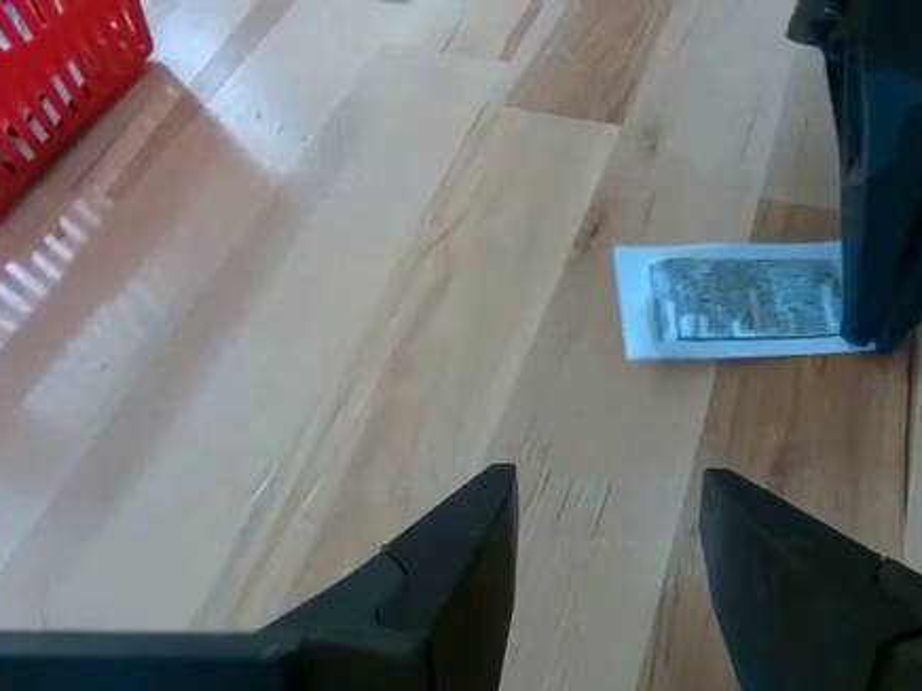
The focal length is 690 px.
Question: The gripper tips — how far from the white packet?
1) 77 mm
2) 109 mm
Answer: 1) 77 mm

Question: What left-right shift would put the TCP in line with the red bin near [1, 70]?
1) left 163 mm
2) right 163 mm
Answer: 1) left 163 mm

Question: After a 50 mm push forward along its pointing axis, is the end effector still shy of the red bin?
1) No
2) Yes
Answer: 2) Yes

